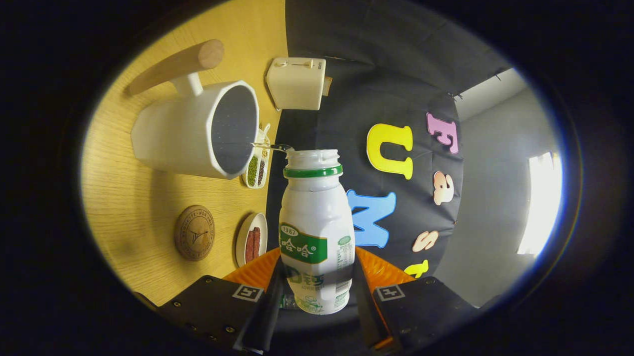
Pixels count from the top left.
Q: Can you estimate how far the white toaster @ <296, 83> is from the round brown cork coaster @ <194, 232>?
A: approx. 41.7 cm
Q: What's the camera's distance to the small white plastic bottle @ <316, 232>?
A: approx. 8.6 cm
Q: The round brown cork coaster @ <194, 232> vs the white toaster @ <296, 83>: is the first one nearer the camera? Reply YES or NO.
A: YES
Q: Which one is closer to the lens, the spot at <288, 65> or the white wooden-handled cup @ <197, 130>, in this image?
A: the white wooden-handled cup @ <197, 130>
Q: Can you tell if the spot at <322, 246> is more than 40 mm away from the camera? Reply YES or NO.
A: YES
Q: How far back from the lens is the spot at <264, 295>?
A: approx. 6.4 cm
